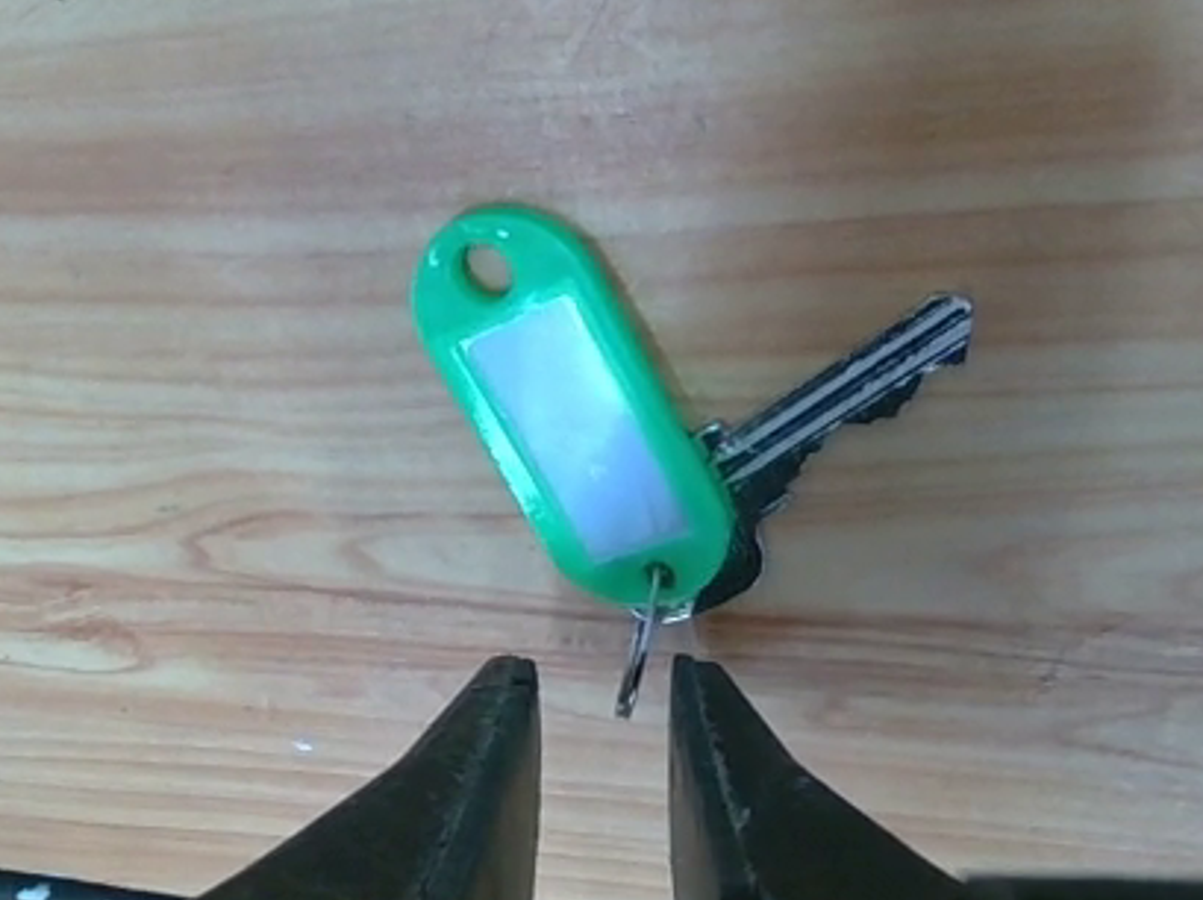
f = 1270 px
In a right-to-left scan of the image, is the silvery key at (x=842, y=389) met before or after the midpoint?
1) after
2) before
2)
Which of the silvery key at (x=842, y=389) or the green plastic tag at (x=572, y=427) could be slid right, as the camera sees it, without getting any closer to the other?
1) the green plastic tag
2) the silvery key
2)
